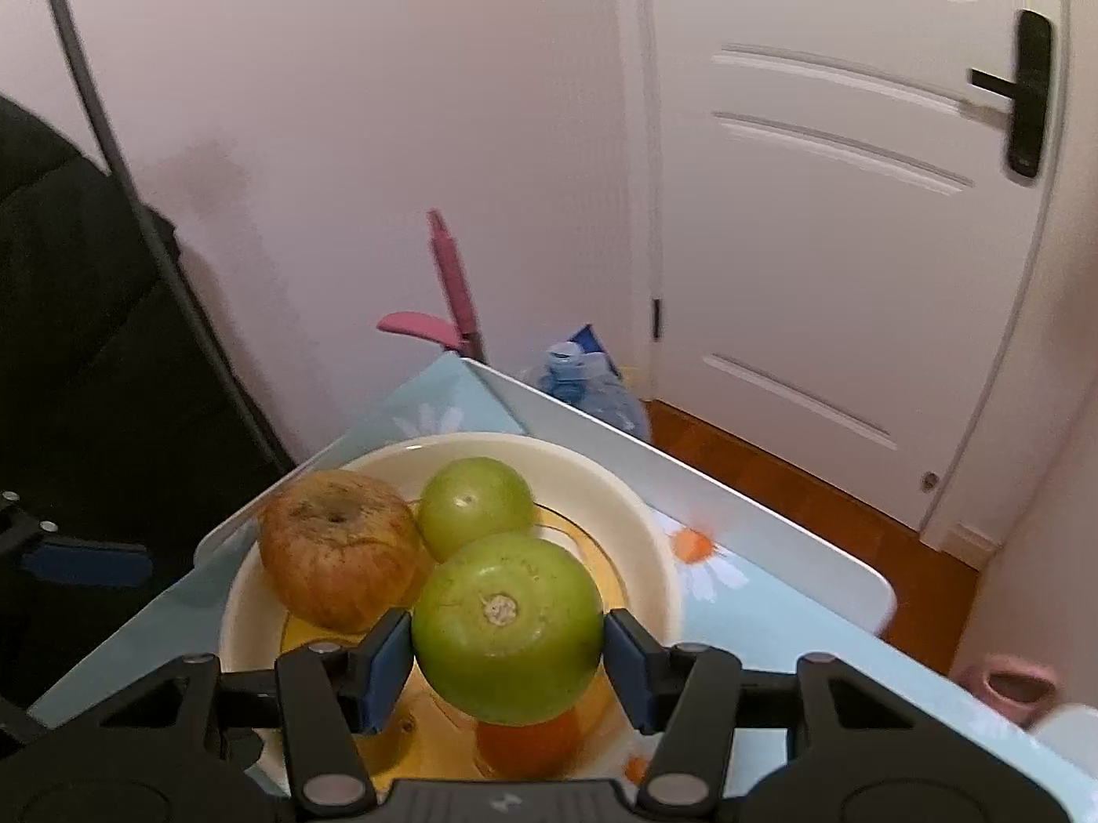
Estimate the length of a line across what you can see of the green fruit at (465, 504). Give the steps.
Real size ~ 5.1 cm
Opposite edges: (416, 523), (526, 483)
Apparent size = sqrt((526 - 416)**2 + (523 - 483)**2) = 117 px
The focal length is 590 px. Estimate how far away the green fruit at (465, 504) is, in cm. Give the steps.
Distance from the camera = focal length * real size / apparent size = 590 * 5.1 / 117 = 25.7 cm
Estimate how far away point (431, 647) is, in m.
0.129
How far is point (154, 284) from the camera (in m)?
0.468
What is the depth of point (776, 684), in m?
0.086
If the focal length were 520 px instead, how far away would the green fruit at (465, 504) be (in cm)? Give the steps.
Distance from the camera = focal length * real size / apparent size = 520 * 5.1 / 117 = 22.7 cm
